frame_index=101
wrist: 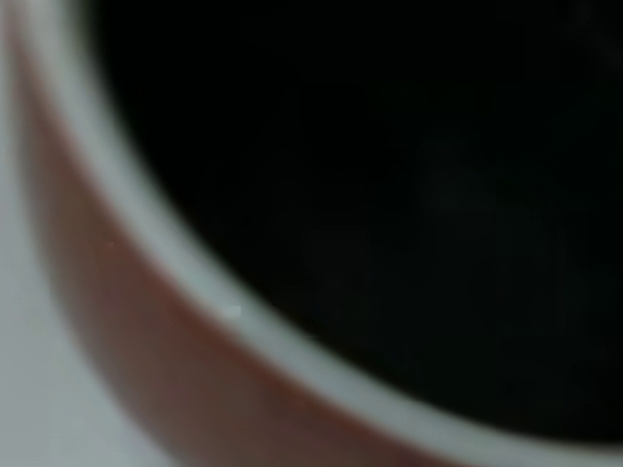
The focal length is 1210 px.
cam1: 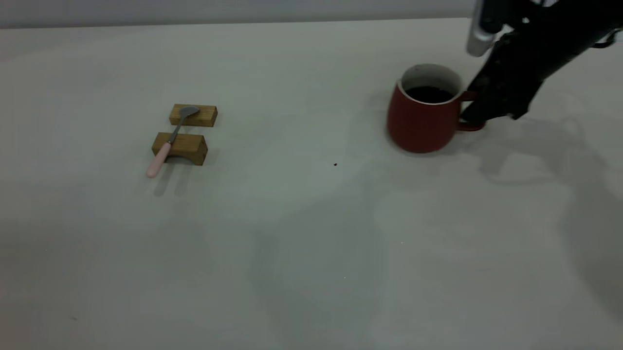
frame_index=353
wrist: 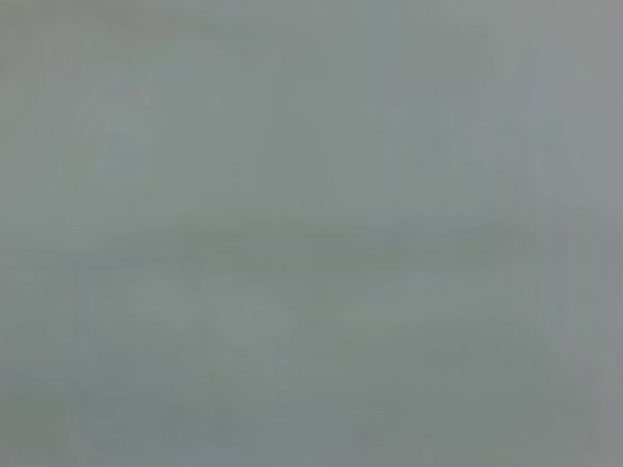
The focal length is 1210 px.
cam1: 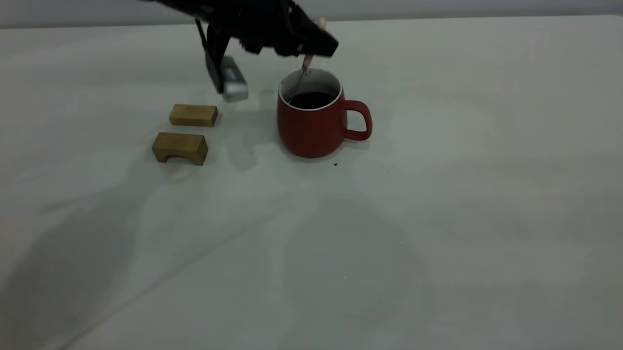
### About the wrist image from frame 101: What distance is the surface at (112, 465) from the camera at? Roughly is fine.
Approx. 7 inches

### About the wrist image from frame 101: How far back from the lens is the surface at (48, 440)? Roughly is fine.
Approx. 7 inches

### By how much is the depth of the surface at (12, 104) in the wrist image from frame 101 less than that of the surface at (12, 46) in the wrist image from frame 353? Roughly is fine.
18 inches

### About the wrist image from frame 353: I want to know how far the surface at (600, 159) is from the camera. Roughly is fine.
Approx. 24 inches

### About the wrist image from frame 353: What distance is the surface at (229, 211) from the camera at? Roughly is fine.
Approx. 23 inches

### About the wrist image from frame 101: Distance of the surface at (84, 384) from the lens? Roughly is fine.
Approx. 7 inches

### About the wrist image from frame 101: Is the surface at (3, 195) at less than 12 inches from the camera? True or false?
True

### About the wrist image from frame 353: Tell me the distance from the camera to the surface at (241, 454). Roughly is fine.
Approx. 20 inches

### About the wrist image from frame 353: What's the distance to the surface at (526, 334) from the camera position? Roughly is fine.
Approx. 22 inches

